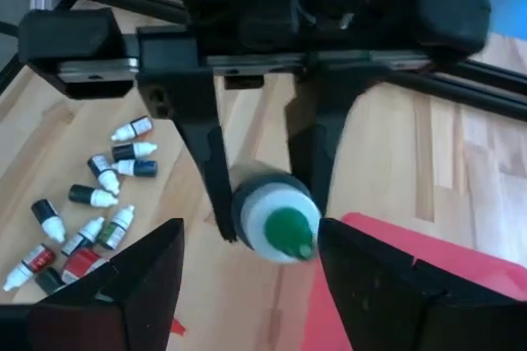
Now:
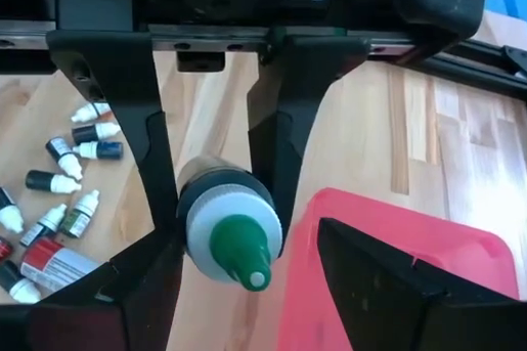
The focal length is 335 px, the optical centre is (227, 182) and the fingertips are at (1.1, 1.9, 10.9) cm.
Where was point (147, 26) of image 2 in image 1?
[206, 58]
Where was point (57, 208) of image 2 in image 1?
[96, 220]
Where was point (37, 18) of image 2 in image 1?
[121, 57]
